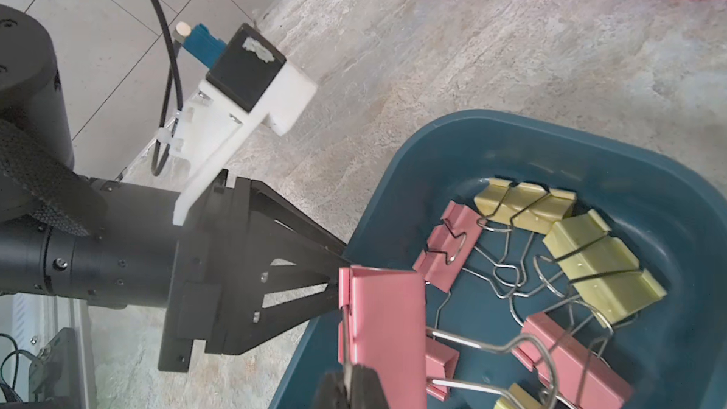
Q1. What would a ruler say the yellow clip @ (504, 200) is, lengthwise? Use centimeters.
A1. It's about 5.0cm long.

Q2. How wide should I open the fingers to get around the yellow clip @ (504, 200)? Use centimeters.
A2. Something like 2.6cm.

Q3. Camera-to-yellow clip @ (504, 200) range? Use centimeters.
A3. It's about 24.6cm away.

